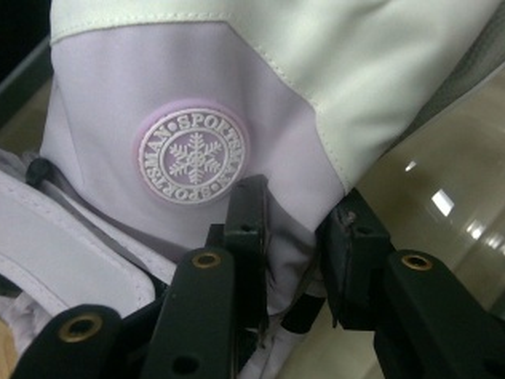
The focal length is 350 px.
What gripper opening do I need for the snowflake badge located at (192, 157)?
Approximately 0.9 inches.
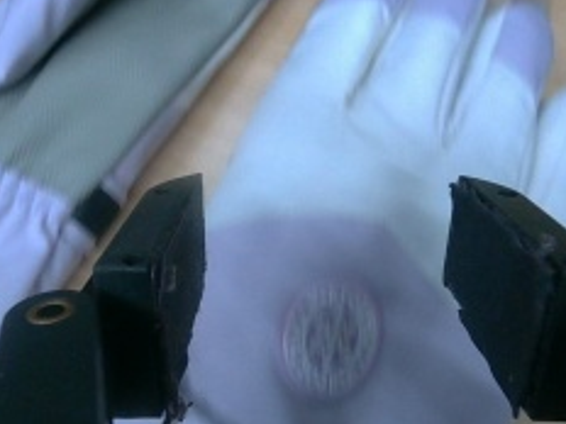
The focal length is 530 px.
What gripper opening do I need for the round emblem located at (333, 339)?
Approximately 1.0 inches.
